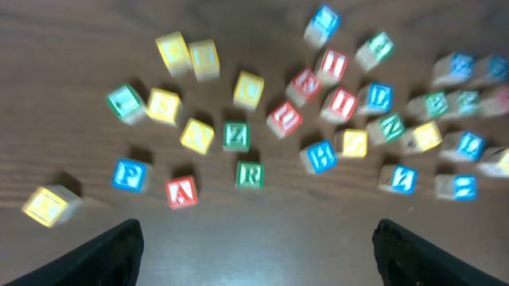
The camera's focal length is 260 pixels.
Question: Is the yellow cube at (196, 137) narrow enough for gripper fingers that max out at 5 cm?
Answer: yes

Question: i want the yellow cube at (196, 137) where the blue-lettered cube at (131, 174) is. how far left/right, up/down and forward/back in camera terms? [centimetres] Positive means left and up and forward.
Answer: (6.8, -4.0, -1.3)

